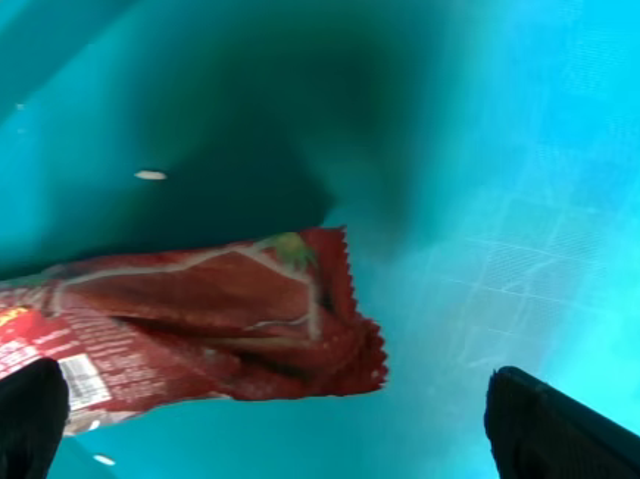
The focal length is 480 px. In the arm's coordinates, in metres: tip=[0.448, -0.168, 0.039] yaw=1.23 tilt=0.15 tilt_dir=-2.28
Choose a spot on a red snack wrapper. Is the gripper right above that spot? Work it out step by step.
Red snack wrapper: pixel (166, 326)
Where the gripper would land: (282, 345)
Offset right in the image: about -0.026 m
Offset up in the image: about 0.002 m
Image right, in the arm's axes = (cos(yaw), sin(yaw)) = (cos(1.23), sin(1.23)) = (0.334, 0.942)
Image up, in the arm's axes = (-sin(yaw), cos(yaw)) = (-0.942, 0.334)
Move = offset right * image right + offset up * image up = -0.026 * (0.334, 0.942) + 0.002 * (-0.942, 0.334) = (-0.011, -0.024) m
Target = tip + move = (0.448, -0.168) + (-0.011, -0.024) = (0.437, -0.192) m
Length of the move = sqrt((-0.011)^2 + (-0.024)^2) = 0.026 m
Lined up (within 0.02 m)? 0.026 >= 0.02, so no
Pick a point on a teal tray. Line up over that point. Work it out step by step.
Teal tray: pixel (474, 103)
Where the gripper would land: (282, 345)
Offset right in the image: about 0.040 m
Offset up in the image: about 0.050 m
Image right, in the arm's axes = (cos(yaw), sin(yaw)) = (cos(1.23), sin(1.23)) = (0.334, 0.942)
Image up, in the arm's axes = (-sin(yaw), cos(yaw)) = (-0.942, 0.334)
Move = offset right * image right + offset up * image up = 0.040 * (0.334, 0.942) + 0.050 * (-0.942, 0.334) = (-0.034, 0.054) m
Target = tip + move = (0.448, -0.168) + (-0.034, 0.054) = (0.414, -0.114) m
Length of the move = sqrt((-0.034)^2 + 0.054^2) = 0.064 m
Lined up before moving (within 0.02 m)? 0.064 >= 0.02, so no
